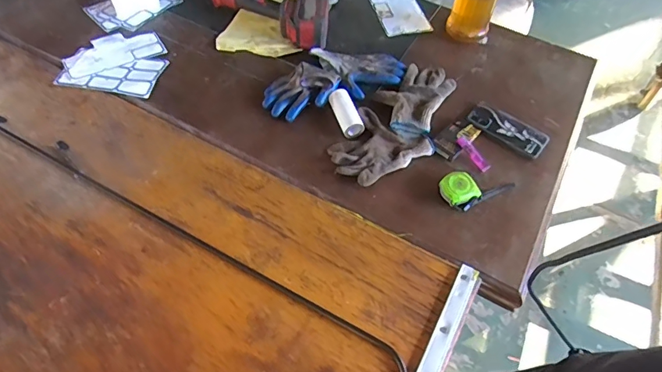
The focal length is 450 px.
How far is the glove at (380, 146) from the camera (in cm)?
83.3
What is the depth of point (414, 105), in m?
0.913
